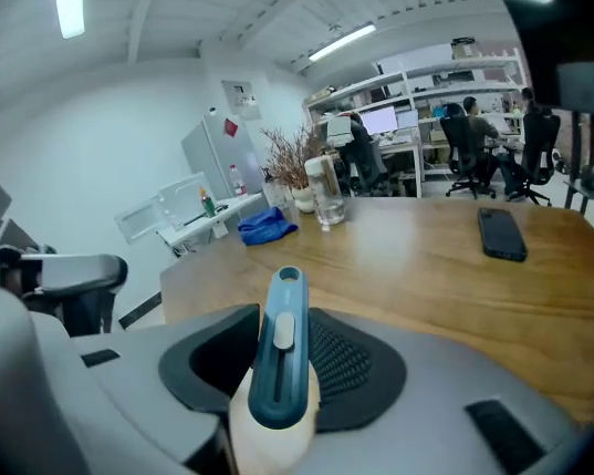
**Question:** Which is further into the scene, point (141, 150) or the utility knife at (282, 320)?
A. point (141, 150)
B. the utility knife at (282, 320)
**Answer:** A.

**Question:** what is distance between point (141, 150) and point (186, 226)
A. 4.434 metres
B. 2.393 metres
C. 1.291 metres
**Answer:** C.

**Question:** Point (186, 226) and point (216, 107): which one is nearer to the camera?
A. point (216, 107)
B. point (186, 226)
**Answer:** B.

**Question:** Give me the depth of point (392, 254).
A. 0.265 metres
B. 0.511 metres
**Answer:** A.

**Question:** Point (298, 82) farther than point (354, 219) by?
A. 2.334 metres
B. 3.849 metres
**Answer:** A.

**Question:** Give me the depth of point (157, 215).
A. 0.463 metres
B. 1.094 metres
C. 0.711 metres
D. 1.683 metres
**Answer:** B.

